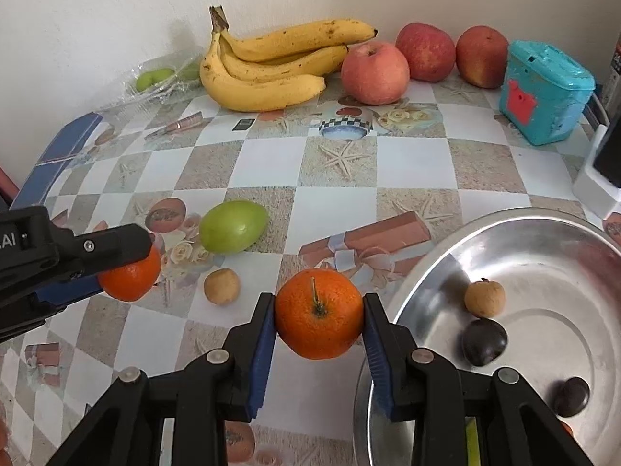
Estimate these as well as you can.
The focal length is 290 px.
In 'the small brown fruit at (483,297) is ___ the camera than the orange at (318,306)', which phrase, farther from or closer to, would make the sentence right?
[a] farther from [b] closer to
Answer:
a
Suppose a light puff of air blows the small brown fruit at (483,297) slightly toward the camera's left. Do the small brown fruit at (483,297) and the orange at (318,306) end up closer together or further apart?
[a] closer together [b] further apart
Answer:
a
If this photo were printed on thin paper and viewed through the back against a light, would the orange at (318,306) appear to the right or left of the small brown fruit at (483,297)?
[a] left [b] right
Answer:
b
